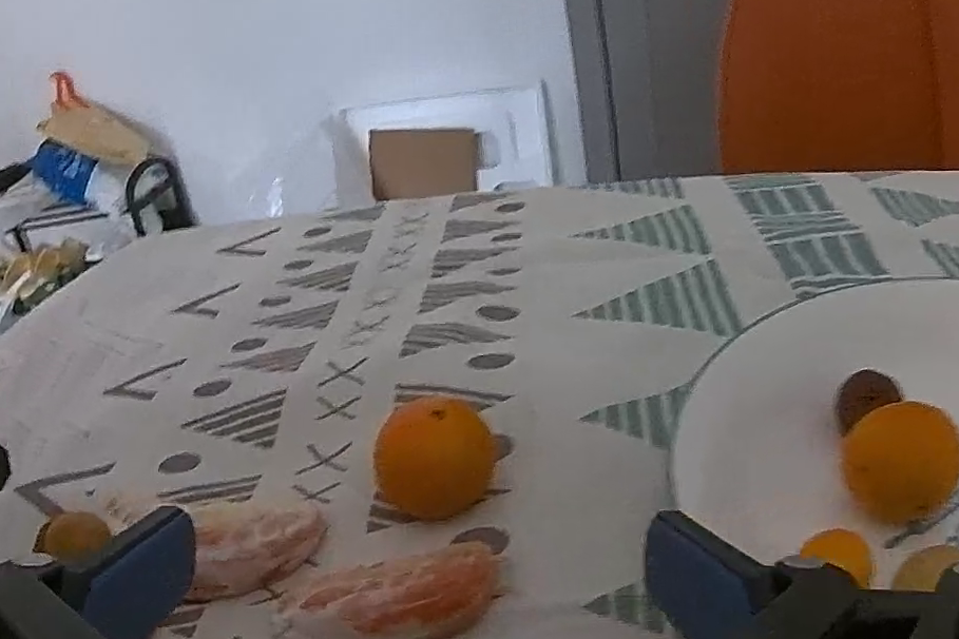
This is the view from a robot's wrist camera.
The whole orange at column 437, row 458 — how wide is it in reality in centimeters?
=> The width of the whole orange at column 437, row 458 is 4.2cm.
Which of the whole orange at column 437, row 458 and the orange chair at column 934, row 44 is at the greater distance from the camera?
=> Comparing the whole orange at column 437, row 458 with the orange chair at column 934, row 44, the object at greater depth is the orange chair.
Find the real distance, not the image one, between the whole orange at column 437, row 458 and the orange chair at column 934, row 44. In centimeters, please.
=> Measured point to point, the whole orange at column 437, row 458 and the orange chair at column 934, row 44 are 69.3cm apart.
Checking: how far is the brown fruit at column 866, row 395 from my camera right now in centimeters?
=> The brown fruit at column 866, row 395 appears at a camera distance of 23.3cm.
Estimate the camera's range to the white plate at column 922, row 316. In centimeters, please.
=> From the viewpoint of this photo, the white plate at column 922, row 316 is 25.1cm away.
